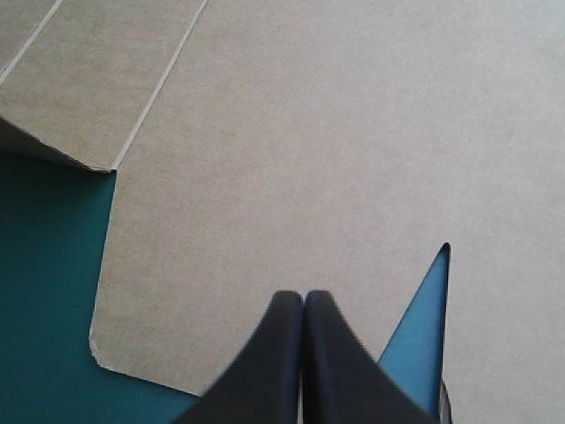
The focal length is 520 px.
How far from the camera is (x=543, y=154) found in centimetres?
27.6

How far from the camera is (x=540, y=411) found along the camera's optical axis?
0.716 ft

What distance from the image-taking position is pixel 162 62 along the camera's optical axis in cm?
30.2

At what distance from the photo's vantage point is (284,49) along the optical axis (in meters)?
0.303

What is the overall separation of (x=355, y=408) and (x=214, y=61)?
25.8 centimetres

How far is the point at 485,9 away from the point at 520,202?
14.2 cm

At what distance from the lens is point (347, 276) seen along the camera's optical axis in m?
0.247

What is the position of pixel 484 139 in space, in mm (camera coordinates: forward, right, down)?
(279, 109, -39)

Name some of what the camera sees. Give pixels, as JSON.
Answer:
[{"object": "narrow notch", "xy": [437, 310]}]

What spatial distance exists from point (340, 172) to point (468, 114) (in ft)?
0.267

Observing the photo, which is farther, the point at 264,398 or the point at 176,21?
the point at 176,21

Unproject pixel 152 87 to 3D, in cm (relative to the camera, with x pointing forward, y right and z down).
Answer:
(29.4, -7.4, -7.0)

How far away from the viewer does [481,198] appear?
259 millimetres

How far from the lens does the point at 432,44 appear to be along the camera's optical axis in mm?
317

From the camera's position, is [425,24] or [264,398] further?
[425,24]

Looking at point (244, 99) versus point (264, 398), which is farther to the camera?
point (244, 99)

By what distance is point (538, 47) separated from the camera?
0.312 m

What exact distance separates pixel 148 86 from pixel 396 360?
0.195m
